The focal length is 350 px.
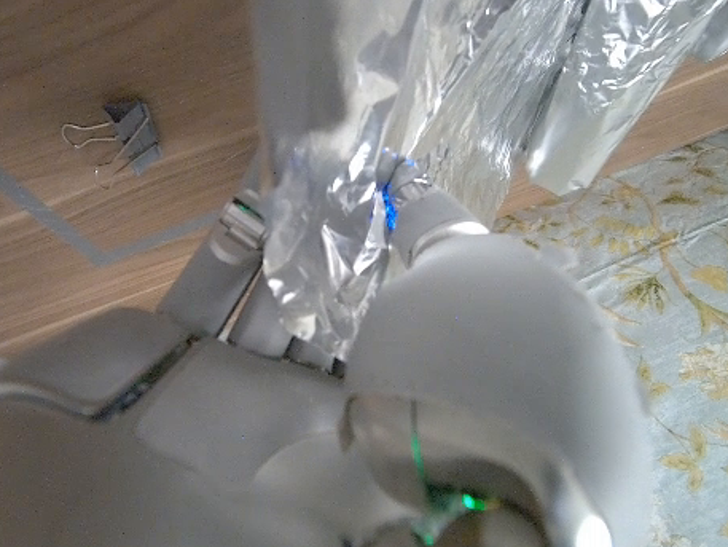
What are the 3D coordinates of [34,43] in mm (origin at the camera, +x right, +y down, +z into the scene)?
(-225, -145, 223)

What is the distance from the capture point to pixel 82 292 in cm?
41.3

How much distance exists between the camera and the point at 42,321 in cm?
42.5

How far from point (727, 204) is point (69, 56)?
2.839 feet

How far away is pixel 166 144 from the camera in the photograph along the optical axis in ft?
1.03

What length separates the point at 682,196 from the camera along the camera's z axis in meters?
0.64

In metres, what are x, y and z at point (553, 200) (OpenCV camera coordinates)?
(0.334, -0.120, 0.677)

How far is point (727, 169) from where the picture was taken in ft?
2.20

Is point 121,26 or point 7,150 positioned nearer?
point 121,26

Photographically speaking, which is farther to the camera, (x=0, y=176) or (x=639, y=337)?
(x=639, y=337)

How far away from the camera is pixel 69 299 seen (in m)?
0.41

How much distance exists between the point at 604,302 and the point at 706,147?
0.40 meters

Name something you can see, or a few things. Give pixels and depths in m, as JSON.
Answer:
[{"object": "small binder clip", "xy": [123, 131], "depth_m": 0.269}]

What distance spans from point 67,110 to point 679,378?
0.72 metres

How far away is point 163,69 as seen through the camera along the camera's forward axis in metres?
0.27

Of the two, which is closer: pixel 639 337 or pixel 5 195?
pixel 5 195

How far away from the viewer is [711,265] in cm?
56.0

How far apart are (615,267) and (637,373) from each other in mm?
154
